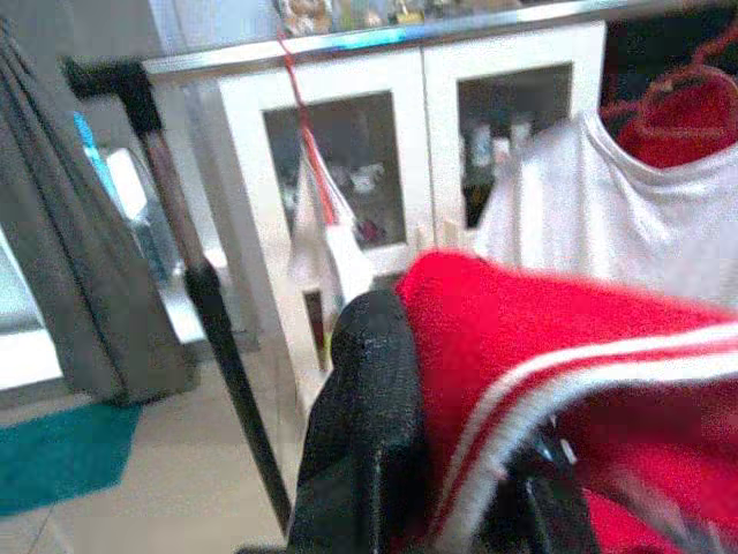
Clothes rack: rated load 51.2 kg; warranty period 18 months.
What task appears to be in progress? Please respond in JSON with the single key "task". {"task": "handling a garment at a clothes rack"}
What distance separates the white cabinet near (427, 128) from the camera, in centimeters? 91.3
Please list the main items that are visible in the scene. Red and white fabric, black gripper, clothes rack, pale sleeveless garment, hangers, white cabinet, grey curtain, teal mat
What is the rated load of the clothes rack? 51.2 kg
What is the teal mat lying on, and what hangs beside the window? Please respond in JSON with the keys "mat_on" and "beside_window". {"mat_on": "tiled floor", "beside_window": "grey curtain"}
